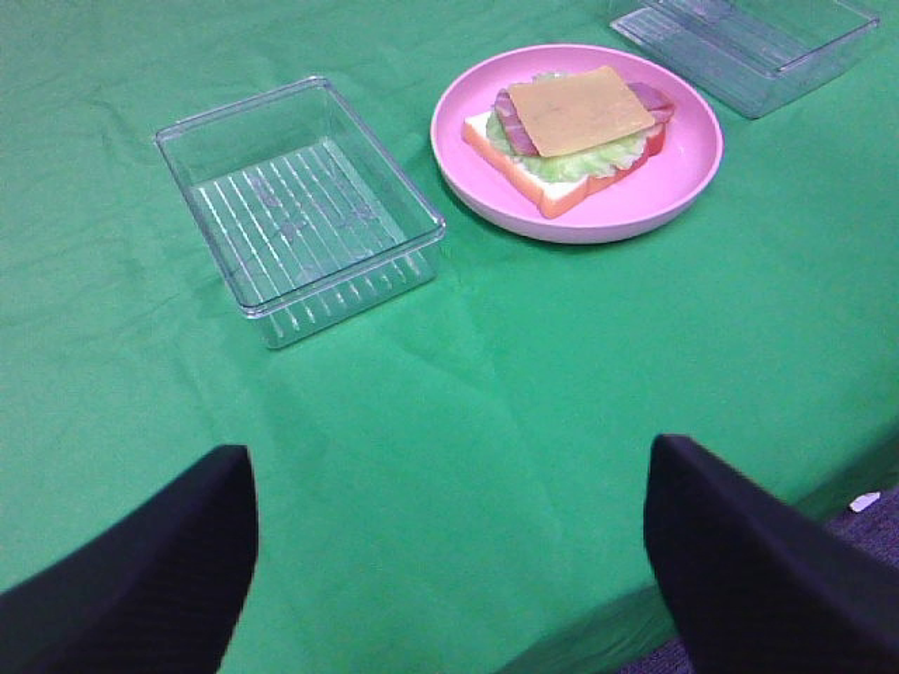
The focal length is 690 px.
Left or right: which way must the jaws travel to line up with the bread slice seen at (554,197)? Right.
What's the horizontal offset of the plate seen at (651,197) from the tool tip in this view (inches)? Right by 6.0 inches.
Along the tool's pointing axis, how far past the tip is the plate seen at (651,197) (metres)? 0.390 metres.
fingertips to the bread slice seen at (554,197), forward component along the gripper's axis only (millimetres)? 371 millimetres.
